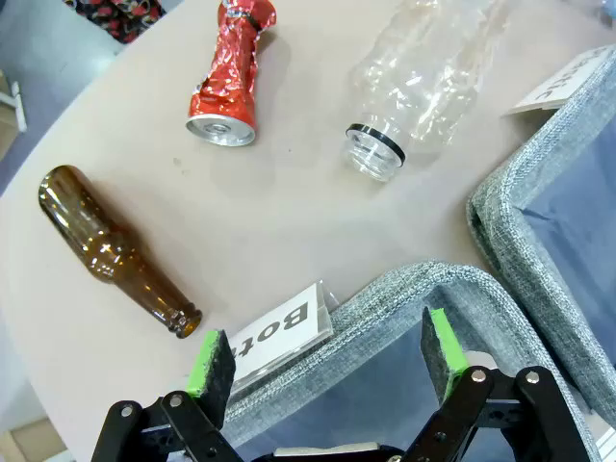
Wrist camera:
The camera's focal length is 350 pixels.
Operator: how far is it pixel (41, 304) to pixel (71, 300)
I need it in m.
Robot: 0.055m.
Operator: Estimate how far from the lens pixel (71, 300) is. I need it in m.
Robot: 0.285m.
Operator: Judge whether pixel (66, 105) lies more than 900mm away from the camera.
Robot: Yep.
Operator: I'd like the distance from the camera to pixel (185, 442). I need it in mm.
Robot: 76mm.
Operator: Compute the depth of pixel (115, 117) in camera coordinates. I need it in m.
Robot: 0.298m.
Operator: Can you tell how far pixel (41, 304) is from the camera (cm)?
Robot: 29.2cm.
